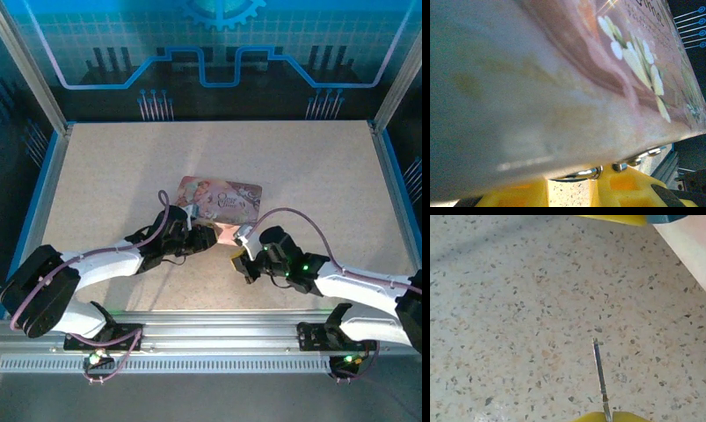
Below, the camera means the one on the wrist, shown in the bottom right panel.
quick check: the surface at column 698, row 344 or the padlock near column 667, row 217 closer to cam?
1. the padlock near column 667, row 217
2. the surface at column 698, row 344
1.
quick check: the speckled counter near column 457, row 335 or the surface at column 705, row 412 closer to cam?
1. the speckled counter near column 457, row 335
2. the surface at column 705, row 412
2.
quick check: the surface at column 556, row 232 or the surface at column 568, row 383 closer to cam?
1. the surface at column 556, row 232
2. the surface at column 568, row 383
2.
